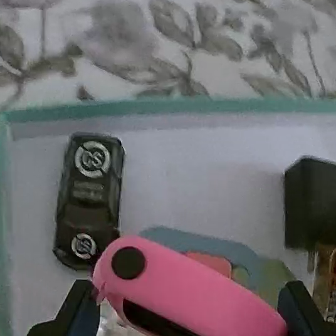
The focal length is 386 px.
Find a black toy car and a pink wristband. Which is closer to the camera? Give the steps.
Black toy car: pixel (91, 202), depth: about 18.3 cm
Pink wristband: pixel (188, 309), depth: about 8.4 cm
Comparison: 8.4 < 18.3
Closer to the camera: pink wristband
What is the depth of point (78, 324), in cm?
9.1
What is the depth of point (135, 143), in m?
0.23
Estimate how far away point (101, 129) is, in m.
0.22
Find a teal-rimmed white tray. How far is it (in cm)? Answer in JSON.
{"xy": [188, 106], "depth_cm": 22.1}
